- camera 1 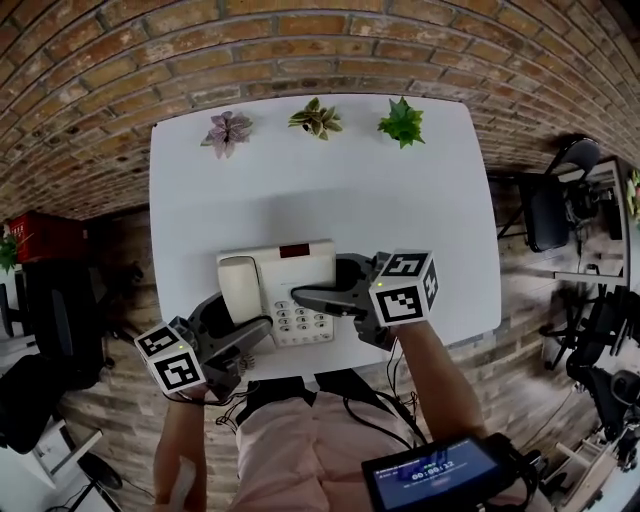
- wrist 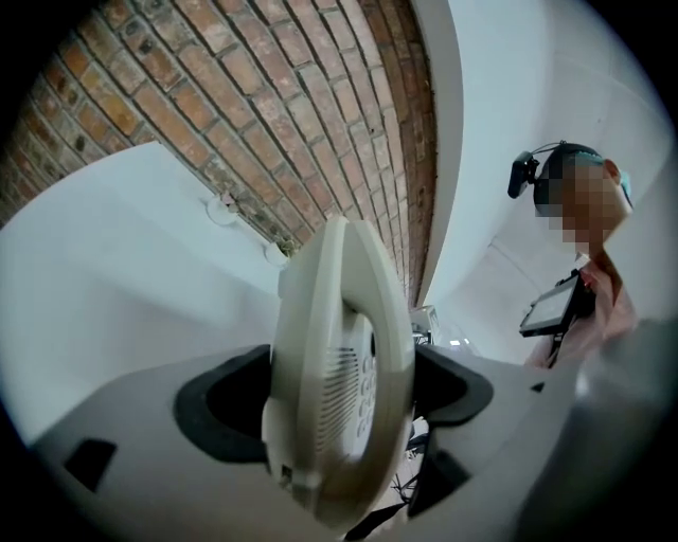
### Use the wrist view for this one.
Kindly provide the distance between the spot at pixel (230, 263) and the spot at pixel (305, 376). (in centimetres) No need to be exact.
About 25 centimetres.

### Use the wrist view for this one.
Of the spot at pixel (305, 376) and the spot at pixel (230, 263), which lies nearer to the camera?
The spot at pixel (305, 376).

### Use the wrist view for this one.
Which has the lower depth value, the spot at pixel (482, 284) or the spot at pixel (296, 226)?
The spot at pixel (296, 226).

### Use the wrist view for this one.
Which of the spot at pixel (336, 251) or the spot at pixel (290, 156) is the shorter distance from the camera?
The spot at pixel (336, 251).

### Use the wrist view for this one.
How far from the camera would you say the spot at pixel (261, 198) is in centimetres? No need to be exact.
About 36 centimetres.

